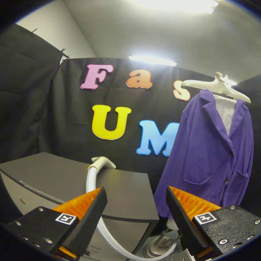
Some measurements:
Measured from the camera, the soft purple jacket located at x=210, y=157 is thirty-nine centimetres away.
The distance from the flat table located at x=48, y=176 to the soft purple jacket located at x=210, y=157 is fifty-seven centimetres.
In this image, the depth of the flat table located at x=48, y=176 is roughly thirty-two centimetres.
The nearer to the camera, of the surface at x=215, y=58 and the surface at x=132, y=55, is the surface at x=215, y=58.
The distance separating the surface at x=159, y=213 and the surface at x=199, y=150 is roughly thirty-three centimetres.
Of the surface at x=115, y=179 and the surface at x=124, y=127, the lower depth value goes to the surface at x=115, y=179.
